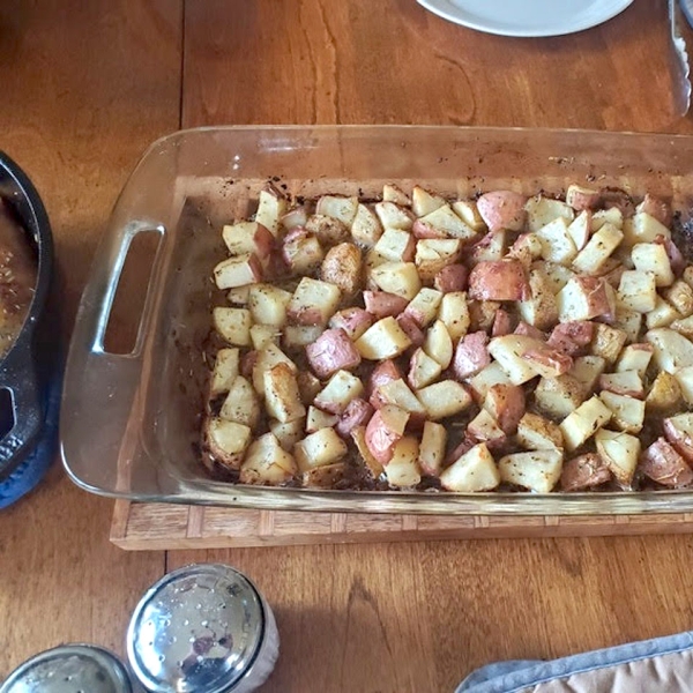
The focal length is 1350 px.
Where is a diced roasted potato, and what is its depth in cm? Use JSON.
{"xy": [531, 469], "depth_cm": 76.4}
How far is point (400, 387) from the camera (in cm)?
78.9
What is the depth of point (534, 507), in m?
0.721
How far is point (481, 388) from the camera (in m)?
0.800
